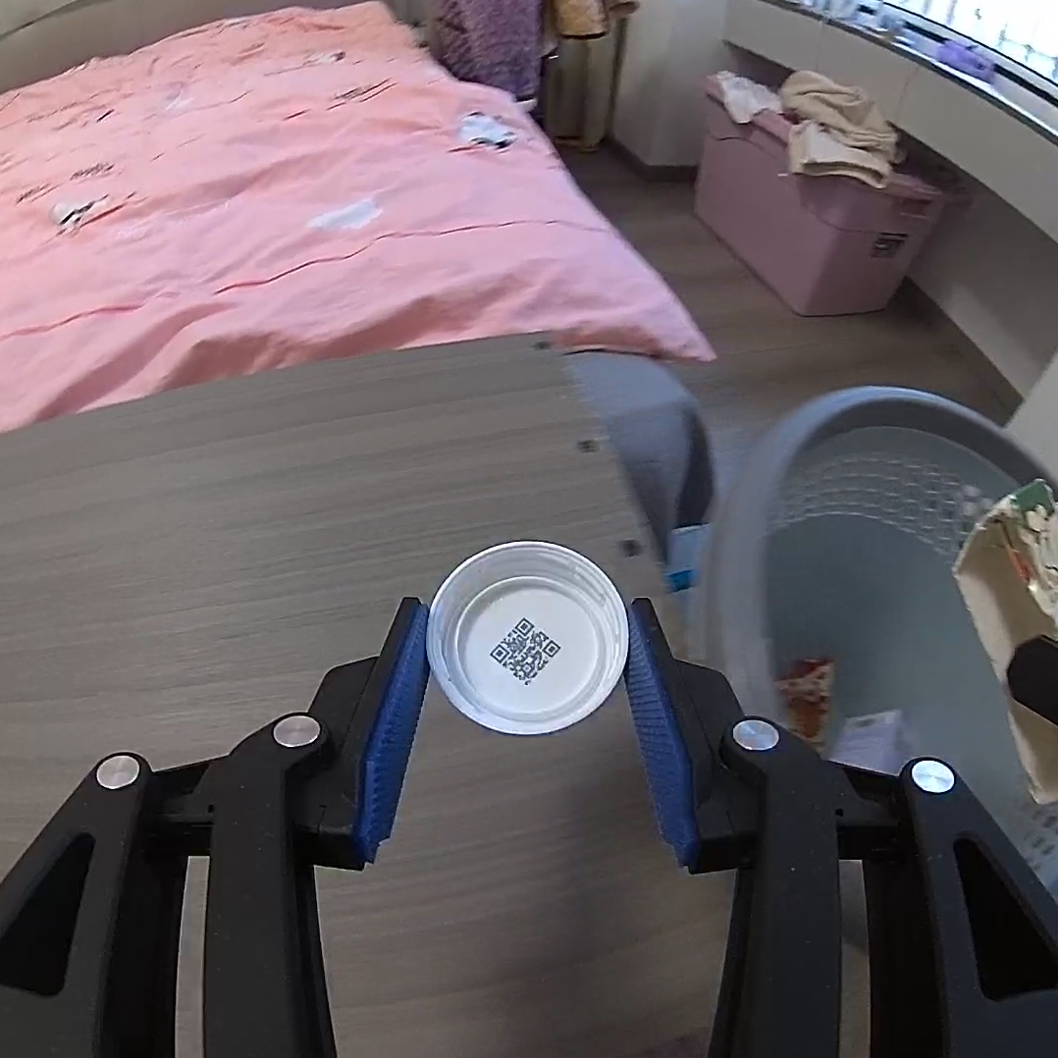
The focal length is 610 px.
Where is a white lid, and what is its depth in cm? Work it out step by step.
Position in the image: (529, 628)
Endpoints: (528, 542), (528, 733)
Apparent span = 733 - 542 = 191 px
Physical span ≈ 3.9 cm
Depth = focal length * physical span / apparent span = 610 * 3.9 / 191 = 12.5 cm
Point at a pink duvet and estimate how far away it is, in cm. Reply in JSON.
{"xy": [273, 189], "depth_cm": 59.7}
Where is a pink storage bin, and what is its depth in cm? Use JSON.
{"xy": [834, 243], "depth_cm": 122.8}
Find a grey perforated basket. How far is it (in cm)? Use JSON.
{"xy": [840, 531], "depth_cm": 32.2}
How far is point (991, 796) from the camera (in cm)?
23.9
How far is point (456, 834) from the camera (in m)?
0.163
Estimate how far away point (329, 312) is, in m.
0.445
